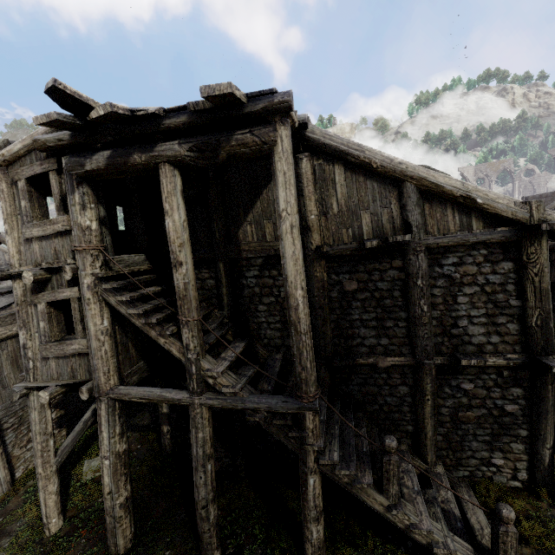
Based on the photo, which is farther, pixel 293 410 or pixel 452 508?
pixel 452 508

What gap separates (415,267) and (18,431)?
1373 centimetres

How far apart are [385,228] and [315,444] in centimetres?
498

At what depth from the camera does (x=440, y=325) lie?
6660mm

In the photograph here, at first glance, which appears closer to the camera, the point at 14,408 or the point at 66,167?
the point at 66,167

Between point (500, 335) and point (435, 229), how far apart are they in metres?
2.87

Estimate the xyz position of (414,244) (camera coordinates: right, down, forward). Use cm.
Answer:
(318, -78, 647)

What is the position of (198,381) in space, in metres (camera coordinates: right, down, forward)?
(-1.64, 2.14, 5.72)

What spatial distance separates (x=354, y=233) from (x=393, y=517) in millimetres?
5843

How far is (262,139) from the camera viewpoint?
483 cm

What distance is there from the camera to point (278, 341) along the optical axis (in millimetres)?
7648

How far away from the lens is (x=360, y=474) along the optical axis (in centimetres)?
536

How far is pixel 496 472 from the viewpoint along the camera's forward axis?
22.7 feet

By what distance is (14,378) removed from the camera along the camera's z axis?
9.64 meters

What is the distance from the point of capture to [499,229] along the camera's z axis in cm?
614

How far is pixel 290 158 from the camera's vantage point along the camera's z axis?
4.91 m

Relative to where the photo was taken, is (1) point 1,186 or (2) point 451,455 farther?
(2) point 451,455

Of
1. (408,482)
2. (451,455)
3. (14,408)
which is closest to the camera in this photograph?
(408,482)

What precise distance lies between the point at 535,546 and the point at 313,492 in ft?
15.3

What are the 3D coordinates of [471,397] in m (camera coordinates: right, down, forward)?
(4.67, 2.89, 6.68)

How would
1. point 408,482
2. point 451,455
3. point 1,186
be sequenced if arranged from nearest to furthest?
1. point 408,482
2. point 1,186
3. point 451,455

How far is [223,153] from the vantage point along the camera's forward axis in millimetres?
5023

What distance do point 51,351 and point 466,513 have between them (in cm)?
1020
